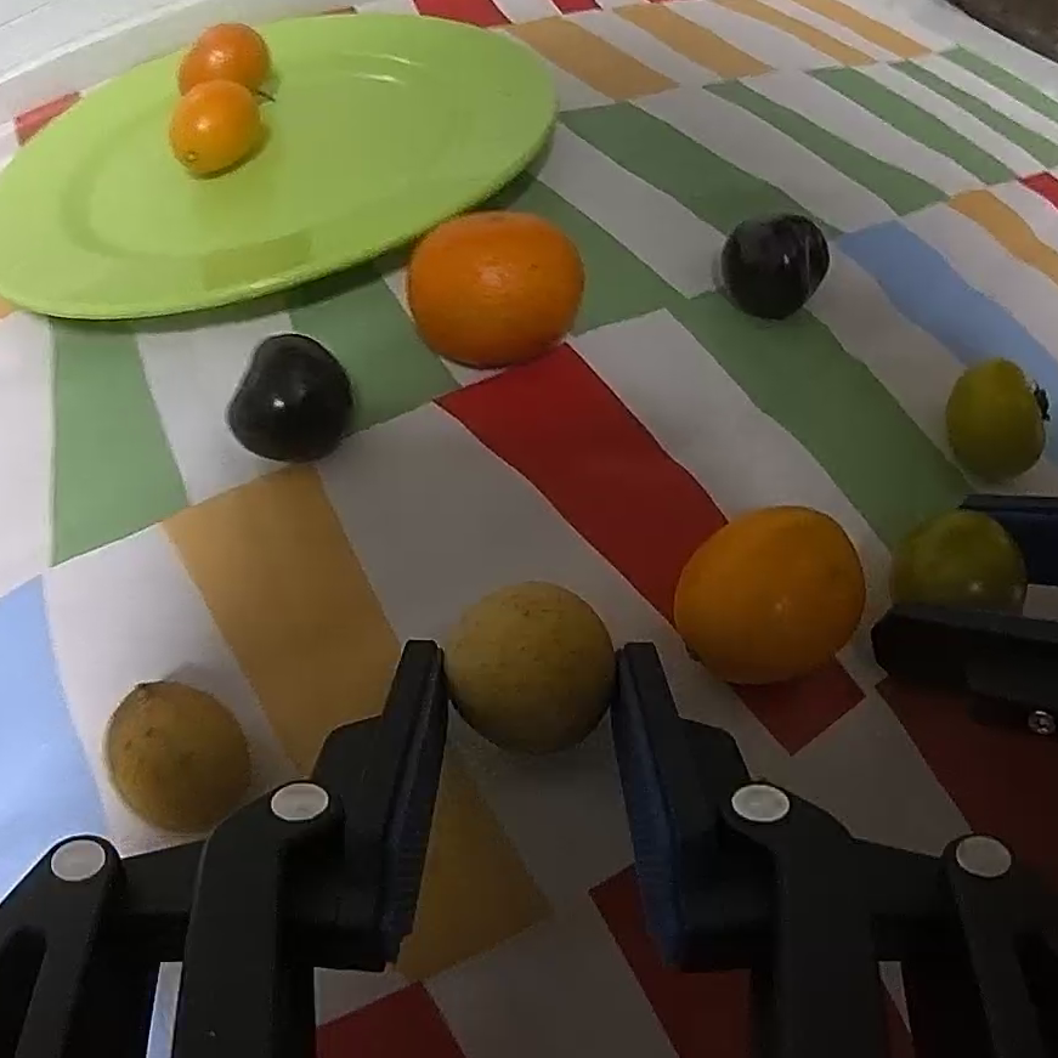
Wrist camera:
Tell me how wide the pale round fruit near 526,656 is. No need to be exact. Reply in plain English. Just about 1 inch.
From the camera, how far is the pale round fruit near 526,656? No need to be exact. Reply in plain English. I'd say 4 inches.
Who's closer to the camera, the yellow fruit near 769,595 or the green plate? Reply in plain English. The yellow fruit, by the look of it.
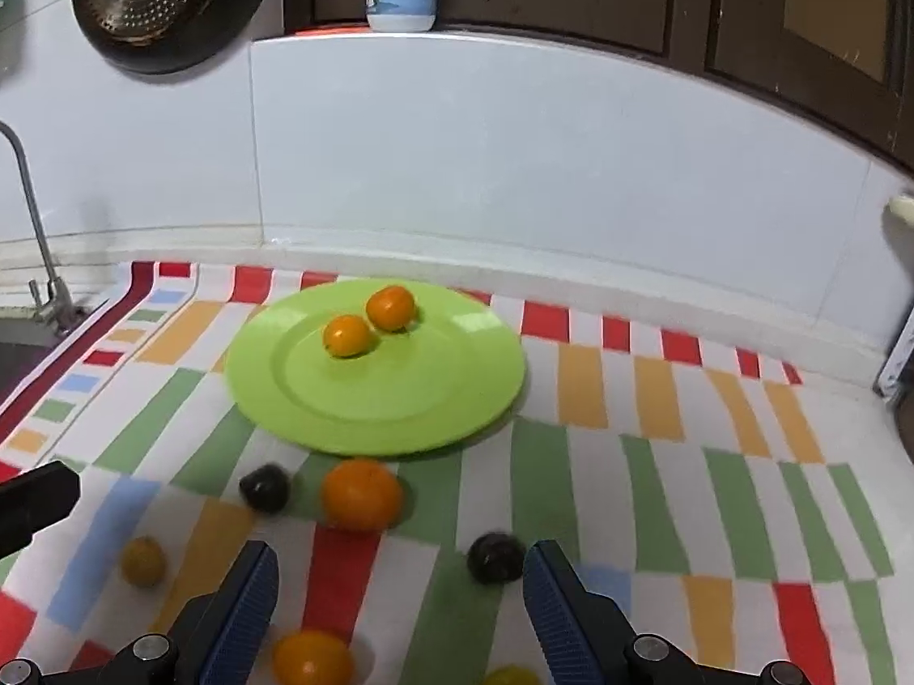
From the camera, how far is the oval orange fruit near 346,336? No need to be exact. Reply in plain English. I'd say 14 inches.
Who's closer to the camera, the large orange near 359,493 or the plate? Reply in plain English. The large orange, by the look of it.
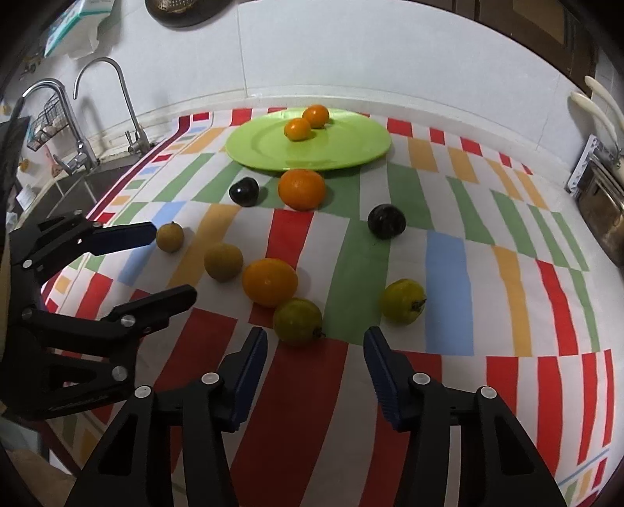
From the camera, how far is the large orange near 300,187? No need to be exact. Reply in plain English. I'd say 7 inches.
Who's closer to the camera, the green fruit near 404,298 or the oval orange fruit near 297,129? Reply in plain English. The green fruit, by the look of it.
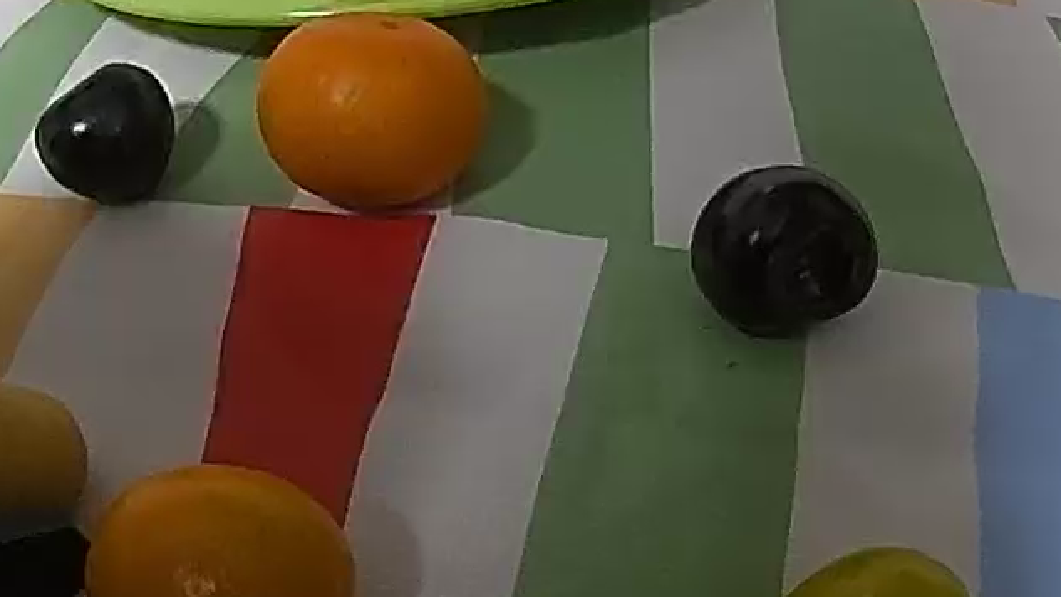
From the camera, how far is the oval orange fruit near 366,99? No need to be exact. Reply in plain English. I'd say 7 inches.
